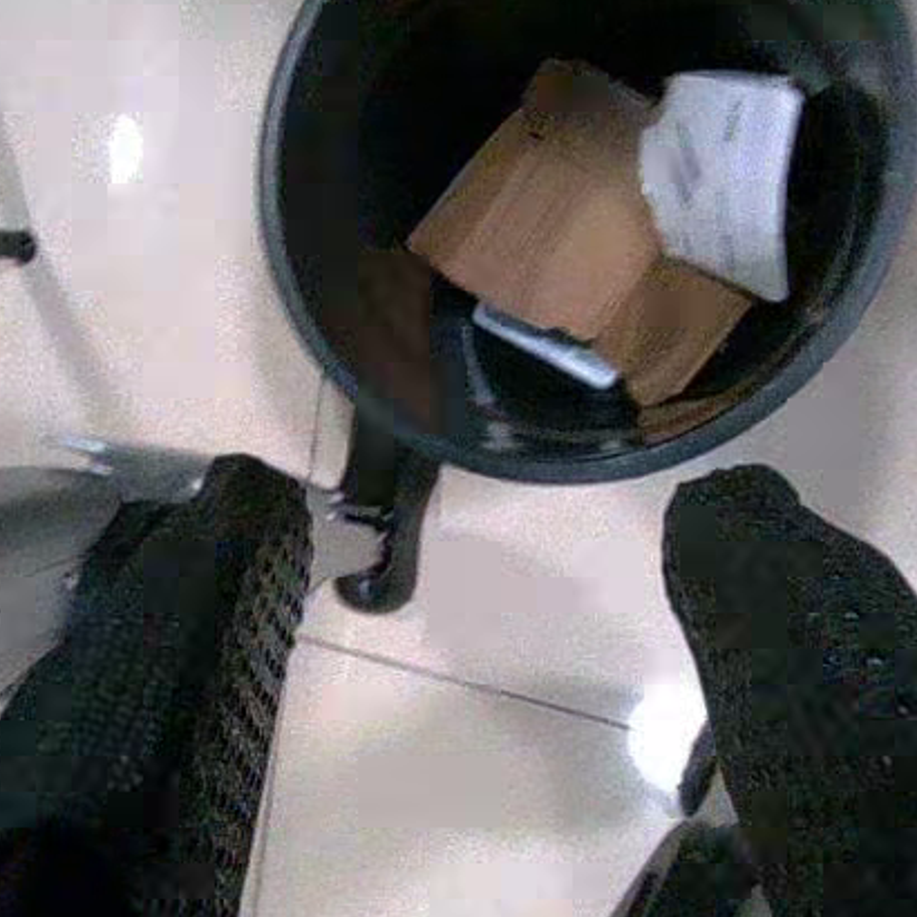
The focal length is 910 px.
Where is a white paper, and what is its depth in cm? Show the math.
Position in the image: (714, 159)
Opposite edges: (710, 271), (725, 73)
Span in the image = sqrt((725 - 710)^2 + (271 - 73)^2) = 199 px
Real span: about 10.4 cm
Distance = focal length * real span / span in the image = 910 * 10.4 / 199 = 47.6 cm
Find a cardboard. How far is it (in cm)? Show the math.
Position in the image: (542, 227)
Opposite edges: (488, 143), (731, 330)
Span in the image = sqrt((731 - 488)^2 + (330 - 143)^2) = 307 px
Real span: about 18.2 cm
Distance = focal length * real span / span in the image = 910 * 18.2 / 307 = 53.9 cm
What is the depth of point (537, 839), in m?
0.64
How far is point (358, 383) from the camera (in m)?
0.38
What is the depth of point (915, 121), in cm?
31.8
